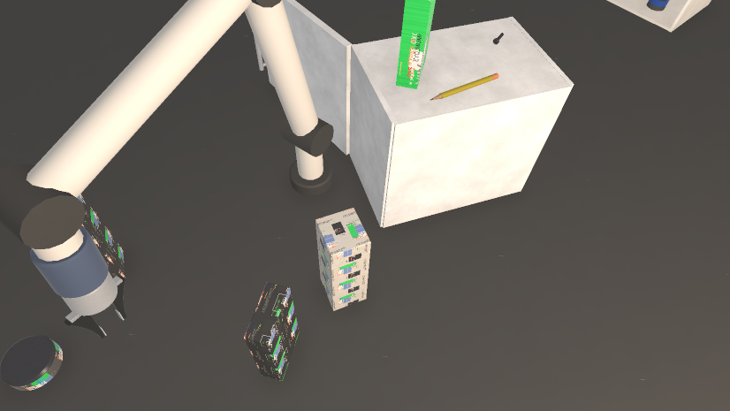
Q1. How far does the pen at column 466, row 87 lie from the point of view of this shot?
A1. 0.797 m.

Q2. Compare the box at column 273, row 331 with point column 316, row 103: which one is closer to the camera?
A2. The box at column 273, row 331.

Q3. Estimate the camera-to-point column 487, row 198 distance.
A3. 1.040 m.

